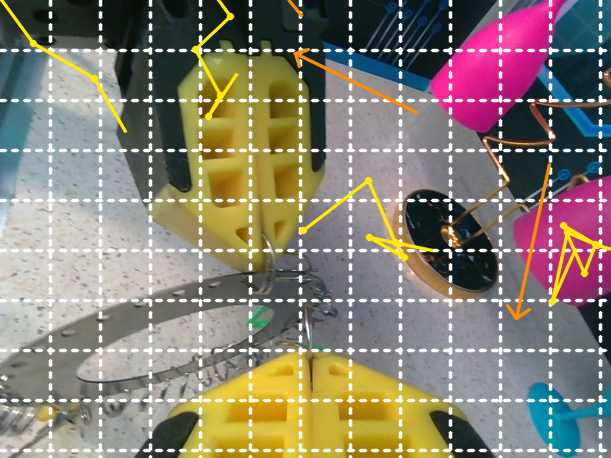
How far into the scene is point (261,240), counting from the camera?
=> Maybe 4.5 inches.
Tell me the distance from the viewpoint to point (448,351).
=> 15.7 inches or so.
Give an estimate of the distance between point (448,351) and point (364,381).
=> Estimated: 14.5 inches.
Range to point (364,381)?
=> That's 2.9 inches.
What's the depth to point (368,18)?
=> It's roughly 26.3 inches from the lens.
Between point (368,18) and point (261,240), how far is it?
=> Somewhere around 27.1 inches.
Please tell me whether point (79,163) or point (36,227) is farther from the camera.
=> Point (79,163), by depth.
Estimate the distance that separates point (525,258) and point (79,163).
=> Just about 15.0 inches.
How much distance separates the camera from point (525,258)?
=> It's roughly 11.4 inches from the lens.
